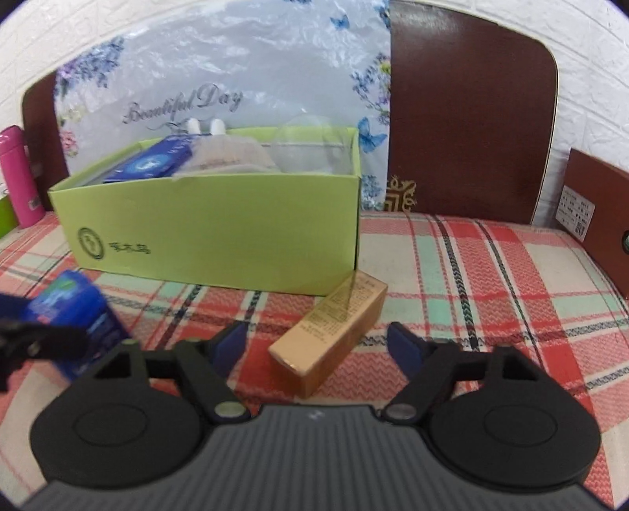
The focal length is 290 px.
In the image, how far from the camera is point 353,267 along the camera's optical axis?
0.611ft

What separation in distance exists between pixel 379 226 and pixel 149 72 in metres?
0.33

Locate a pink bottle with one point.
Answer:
[20, 177]

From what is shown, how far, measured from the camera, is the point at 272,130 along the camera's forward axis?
0.942 ft

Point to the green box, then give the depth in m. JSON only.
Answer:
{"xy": [220, 232], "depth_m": 0.181}

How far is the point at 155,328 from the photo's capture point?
0.18 metres

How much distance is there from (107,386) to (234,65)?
12.17 inches

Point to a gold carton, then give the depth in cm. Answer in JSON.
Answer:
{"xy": [334, 330], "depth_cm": 14.7}

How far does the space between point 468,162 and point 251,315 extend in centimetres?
27.3

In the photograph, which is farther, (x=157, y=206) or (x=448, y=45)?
(x=448, y=45)

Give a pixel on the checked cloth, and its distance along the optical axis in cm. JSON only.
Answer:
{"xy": [491, 275], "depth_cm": 21.4}

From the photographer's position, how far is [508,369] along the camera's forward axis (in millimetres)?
72

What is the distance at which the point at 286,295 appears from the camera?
207 mm

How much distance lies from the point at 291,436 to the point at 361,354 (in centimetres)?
12.6

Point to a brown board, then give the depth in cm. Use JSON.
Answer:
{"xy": [472, 118], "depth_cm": 25.6}

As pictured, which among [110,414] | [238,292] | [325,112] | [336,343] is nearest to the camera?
[110,414]

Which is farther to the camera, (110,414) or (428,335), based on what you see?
(428,335)

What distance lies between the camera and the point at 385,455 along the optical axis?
0.04 meters

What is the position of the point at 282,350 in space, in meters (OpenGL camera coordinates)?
(-0.016, -0.047, -0.137)

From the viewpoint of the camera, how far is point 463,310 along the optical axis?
0.622ft

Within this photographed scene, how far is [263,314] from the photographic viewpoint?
0.19 m

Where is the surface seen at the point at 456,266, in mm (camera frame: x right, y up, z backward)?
(120, -10, -228)
